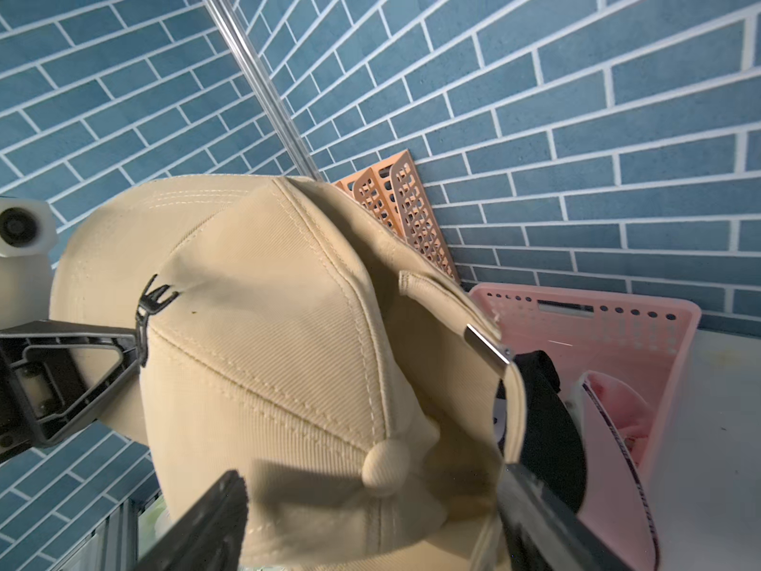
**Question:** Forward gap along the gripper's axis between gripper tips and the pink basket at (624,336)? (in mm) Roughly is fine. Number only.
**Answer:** 269

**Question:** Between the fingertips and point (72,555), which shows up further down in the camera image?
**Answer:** point (72,555)

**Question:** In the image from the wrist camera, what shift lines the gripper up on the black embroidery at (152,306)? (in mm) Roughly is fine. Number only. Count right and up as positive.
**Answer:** (-91, 23)

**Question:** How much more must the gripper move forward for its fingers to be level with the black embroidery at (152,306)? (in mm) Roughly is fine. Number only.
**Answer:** 56

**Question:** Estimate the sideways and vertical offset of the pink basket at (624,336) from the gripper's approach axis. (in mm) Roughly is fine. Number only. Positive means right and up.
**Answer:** (314, -127)

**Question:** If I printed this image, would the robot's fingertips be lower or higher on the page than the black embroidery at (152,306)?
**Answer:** lower

